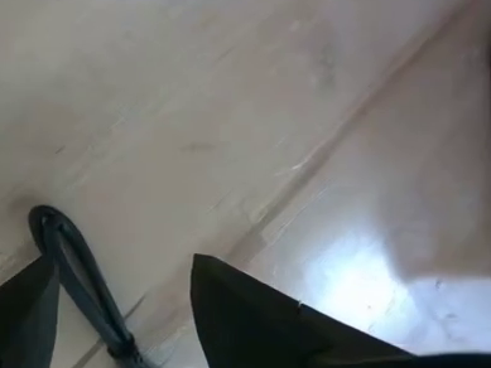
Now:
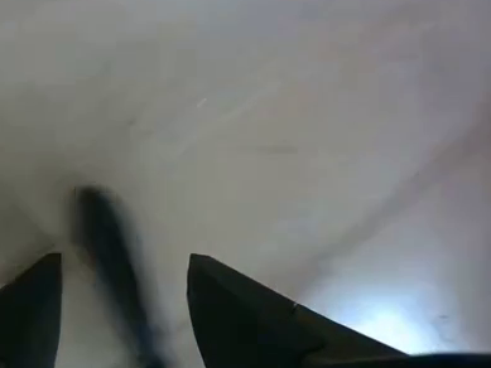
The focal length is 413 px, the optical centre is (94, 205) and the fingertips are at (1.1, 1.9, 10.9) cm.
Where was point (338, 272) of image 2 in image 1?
[268, 245]
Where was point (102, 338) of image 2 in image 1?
[80, 326]
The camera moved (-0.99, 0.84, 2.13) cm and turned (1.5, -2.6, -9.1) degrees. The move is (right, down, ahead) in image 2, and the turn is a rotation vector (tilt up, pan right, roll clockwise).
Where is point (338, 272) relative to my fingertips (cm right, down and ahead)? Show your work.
Match in image 1: (268, 245)
Lens distortion: small
With the camera's turn undone = (268, 245) rotated by (-1.5, 2.6, 9.1) degrees = (281, 286)
Shift in x = 281 − 338 = -57 px
Pixels from centre = 281 − 94 = 187 px
Depth = (focal length × move right − pixels from centre × move ahead) / shift = (413 × (-0.99) − 187 × 2.13) / (-57) = (-408.87 − 398.31) / (-57) = -807.18 / (-57) = 14.2 cm
Right of the camera = (x − centre x) × depth / focal length = (338 − 94) × 14.2 / 413 = 8.4 cm
Down from the camera = (y − centre y) × depth / focal length = (272 − 205) × 14.2 / 413 = 2.3 cm
From the fingertips = (right, down, depth) − fingertips = (8.4, 2.3, 14.2) − (1.1, 1.9, 10.9) = (7.3, 0.4, 3.3) cm
Between the fingers? no
